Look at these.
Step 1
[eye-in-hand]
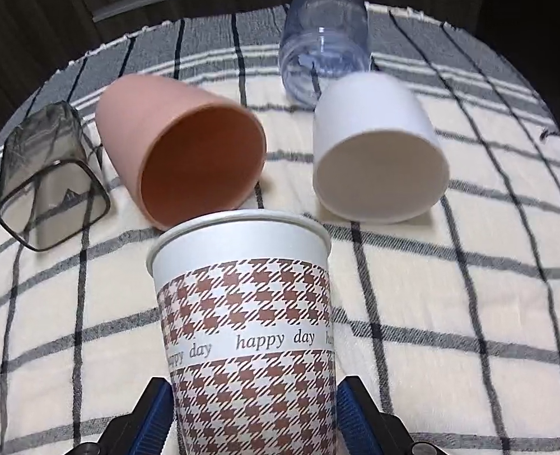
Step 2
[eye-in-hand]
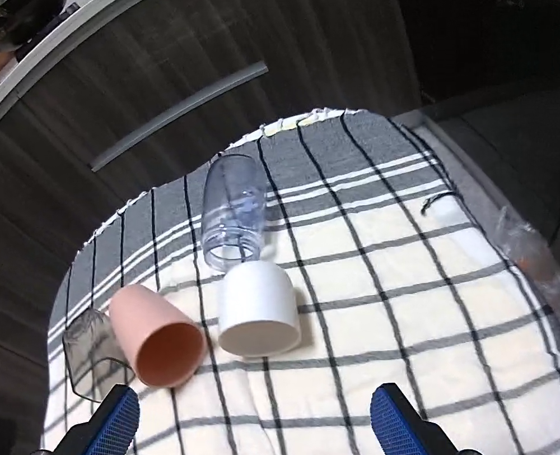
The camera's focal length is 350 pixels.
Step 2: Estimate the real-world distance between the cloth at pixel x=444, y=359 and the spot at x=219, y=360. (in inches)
I get 7.9 inches.
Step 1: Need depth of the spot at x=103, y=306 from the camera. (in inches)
6.7 inches or so.
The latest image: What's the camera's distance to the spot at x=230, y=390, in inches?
Estimated at 11.0 inches.
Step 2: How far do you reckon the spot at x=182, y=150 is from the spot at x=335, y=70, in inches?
approx 19.5 inches
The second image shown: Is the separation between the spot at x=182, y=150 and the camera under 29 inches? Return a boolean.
false
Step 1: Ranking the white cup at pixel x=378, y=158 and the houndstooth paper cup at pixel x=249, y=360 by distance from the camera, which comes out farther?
Probably the white cup.
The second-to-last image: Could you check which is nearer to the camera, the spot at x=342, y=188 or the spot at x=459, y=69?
Should be the spot at x=342, y=188.
